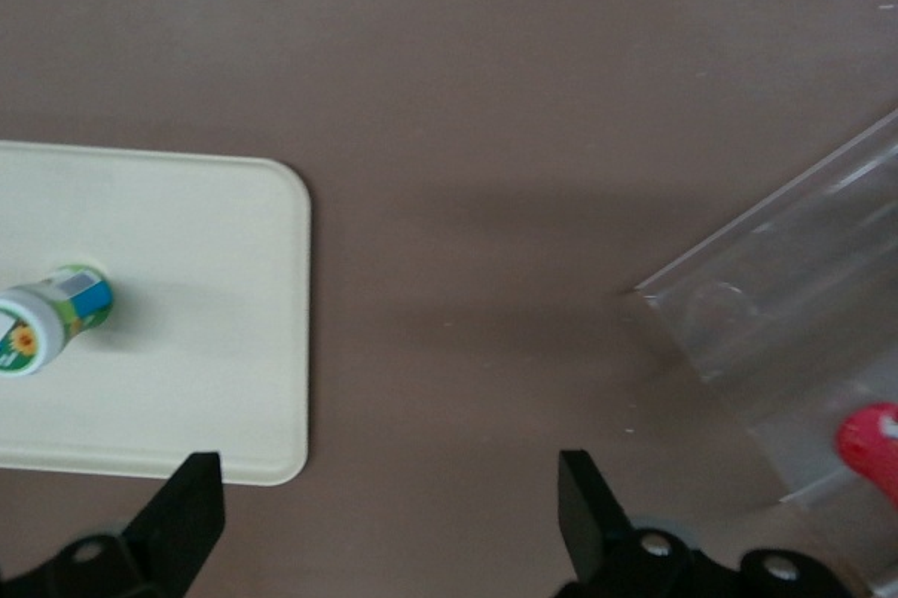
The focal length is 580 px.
- How far laterally do the gripper fingers have to travel to be aligned with the yellow flower at (21, 338) (centimeters)? Format: JSON Use signs: + is right.
- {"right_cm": -25}
- With 50 cm more along my pointing direction, would I still be short of the yellow flower at (21, 338)? Format: JSON
- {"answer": false}
